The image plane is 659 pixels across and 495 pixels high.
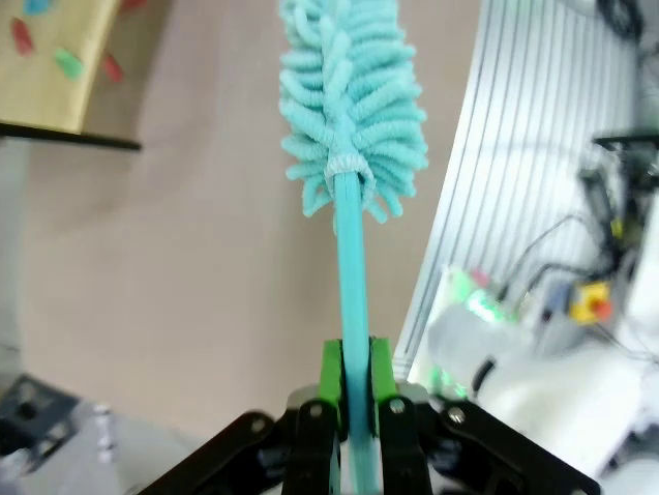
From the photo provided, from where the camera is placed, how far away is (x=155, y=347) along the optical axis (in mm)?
482

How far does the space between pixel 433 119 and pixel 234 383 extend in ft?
1.486

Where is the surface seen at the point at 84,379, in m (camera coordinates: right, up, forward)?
(-0.390, -0.207, 0.482)

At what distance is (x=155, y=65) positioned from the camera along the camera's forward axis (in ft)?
1.358

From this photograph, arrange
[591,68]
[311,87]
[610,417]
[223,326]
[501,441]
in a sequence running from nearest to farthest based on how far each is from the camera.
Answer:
[501,441], [311,87], [610,417], [223,326], [591,68]

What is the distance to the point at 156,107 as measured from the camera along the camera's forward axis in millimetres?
425

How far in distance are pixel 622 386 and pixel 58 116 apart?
0.631m

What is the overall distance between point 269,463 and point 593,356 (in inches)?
16.45

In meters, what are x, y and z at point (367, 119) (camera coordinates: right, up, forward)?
(0.015, 0.049, 0.138)

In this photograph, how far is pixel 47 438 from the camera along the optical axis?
51.29 inches

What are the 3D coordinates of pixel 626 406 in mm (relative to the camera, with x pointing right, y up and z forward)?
(322, -171, 288)

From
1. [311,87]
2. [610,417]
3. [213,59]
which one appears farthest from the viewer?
[213,59]

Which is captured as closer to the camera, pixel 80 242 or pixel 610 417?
pixel 610 417

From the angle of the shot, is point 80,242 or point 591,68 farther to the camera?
point 591,68

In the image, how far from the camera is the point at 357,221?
5.29 inches

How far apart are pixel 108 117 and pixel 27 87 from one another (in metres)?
0.163

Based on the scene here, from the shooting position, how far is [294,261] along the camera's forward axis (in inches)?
18.79

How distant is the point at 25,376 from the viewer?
1302 mm

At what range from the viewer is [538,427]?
14.06 inches

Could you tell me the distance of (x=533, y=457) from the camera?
77mm

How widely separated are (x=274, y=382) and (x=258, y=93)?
388mm

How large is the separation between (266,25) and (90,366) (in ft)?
1.805

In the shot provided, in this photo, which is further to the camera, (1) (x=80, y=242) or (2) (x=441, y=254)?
(2) (x=441, y=254)
